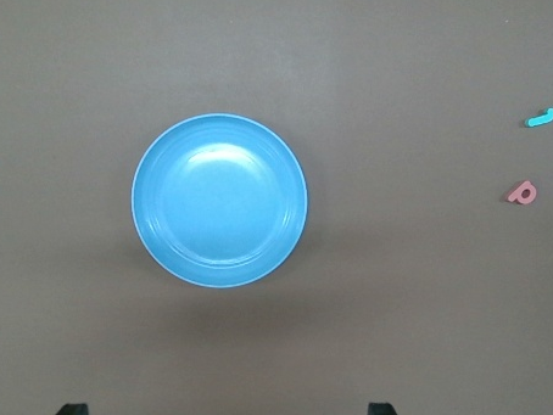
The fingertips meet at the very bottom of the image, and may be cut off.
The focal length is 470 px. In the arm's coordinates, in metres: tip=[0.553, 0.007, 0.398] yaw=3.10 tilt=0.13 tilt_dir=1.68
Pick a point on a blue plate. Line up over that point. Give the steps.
Blue plate: pixel (219, 190)
Going straight down, the gripper lands at: (243, 214)
Gap right in the picture ≈ -0.026 m
Gap up in the picture ≈ 0.029 m
Picture right, in the arm's axes = (cos(yaw), sin(yaw)) = (cos(3.10), sin(3.10)) = (-0.999, 0.042)
Picture up, in the arm's axes = (-sin(yaw), cos(yaw)) = (-0.042, -0.999)
Move = gap right × picture right + gap up × picture up = -0.026 × (-0.999, 0.042) + 0.029 × (-0.042, -0.999) = (0.025, -0.030) m
Target = tip + move = (0.553, 0.007) + (0.025, -0.030) = (0.578, -0.023) m
Length of the move = √(0.025² + (-0.030)²) = 0.039 m
Lined up to begin with (within 0.02 m)? 0.039 ≥ 0.02, so no
